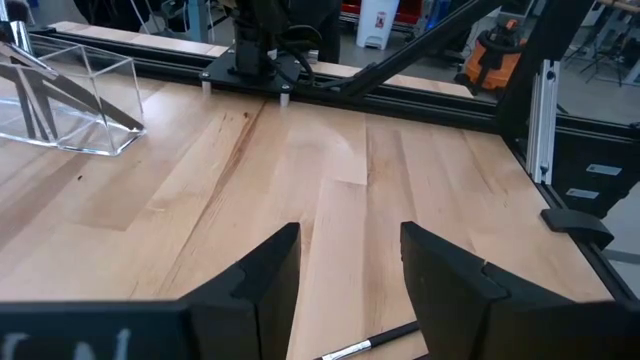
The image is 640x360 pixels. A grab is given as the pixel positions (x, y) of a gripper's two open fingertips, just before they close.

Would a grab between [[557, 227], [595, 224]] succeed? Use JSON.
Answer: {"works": false, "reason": "finger_hits_object"}

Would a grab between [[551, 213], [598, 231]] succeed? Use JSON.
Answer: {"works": false, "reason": "too_narrow"}

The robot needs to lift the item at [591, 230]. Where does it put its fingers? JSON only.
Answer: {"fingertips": [[562, 203], [593, 251]]}

